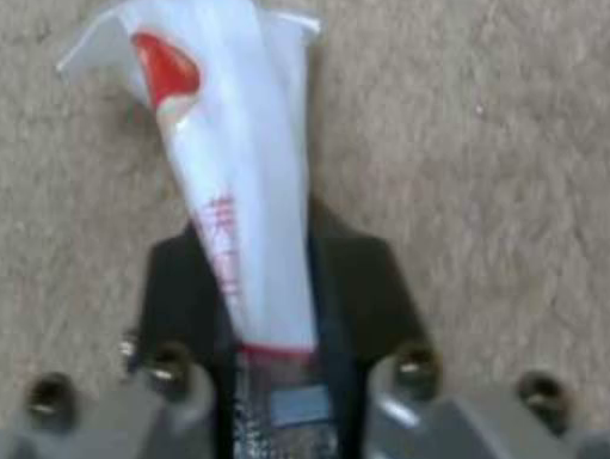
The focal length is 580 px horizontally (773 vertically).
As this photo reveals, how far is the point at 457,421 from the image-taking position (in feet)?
0.253

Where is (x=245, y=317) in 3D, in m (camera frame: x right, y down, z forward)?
(-0.011, 0.012, 0.102)

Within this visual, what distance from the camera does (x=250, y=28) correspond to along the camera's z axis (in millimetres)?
122

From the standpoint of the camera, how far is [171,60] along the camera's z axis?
0.382ft

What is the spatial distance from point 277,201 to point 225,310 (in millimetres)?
20

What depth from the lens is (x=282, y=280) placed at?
0.349 ft

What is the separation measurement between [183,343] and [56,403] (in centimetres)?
2.1

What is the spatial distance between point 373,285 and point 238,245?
2.4 cm

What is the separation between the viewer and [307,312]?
0.106m

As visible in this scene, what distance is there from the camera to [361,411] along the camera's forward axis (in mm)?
93

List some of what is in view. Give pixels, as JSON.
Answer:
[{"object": "wrapper", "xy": [226, 127]}]

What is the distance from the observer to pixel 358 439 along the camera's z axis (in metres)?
0.094

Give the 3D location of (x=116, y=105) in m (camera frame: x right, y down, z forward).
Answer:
(-0.054, -0.026, 0.161)

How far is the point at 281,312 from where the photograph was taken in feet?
0.341

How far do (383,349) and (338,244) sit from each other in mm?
21
